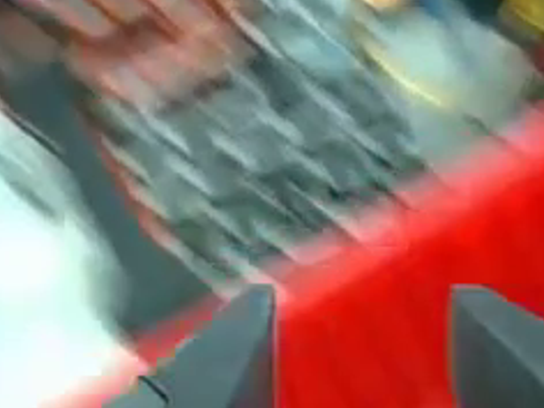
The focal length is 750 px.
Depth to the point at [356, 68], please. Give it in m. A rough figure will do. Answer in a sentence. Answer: That's 2.2 meters.
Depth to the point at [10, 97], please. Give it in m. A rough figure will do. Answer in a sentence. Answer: That's 0.7 meters.
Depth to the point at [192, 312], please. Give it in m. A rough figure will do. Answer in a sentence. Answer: That's 0.6 meters.
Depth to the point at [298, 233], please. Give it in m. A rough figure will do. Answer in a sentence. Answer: That's 2.4 meters.
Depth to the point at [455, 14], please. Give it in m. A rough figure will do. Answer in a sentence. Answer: That's 2.5 meters.
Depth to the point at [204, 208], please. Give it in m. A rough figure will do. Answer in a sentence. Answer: That's 2.3 meters.
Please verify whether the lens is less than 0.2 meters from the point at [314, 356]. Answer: no
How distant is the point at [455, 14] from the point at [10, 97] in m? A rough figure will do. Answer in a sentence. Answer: It's about 2.1 meters.
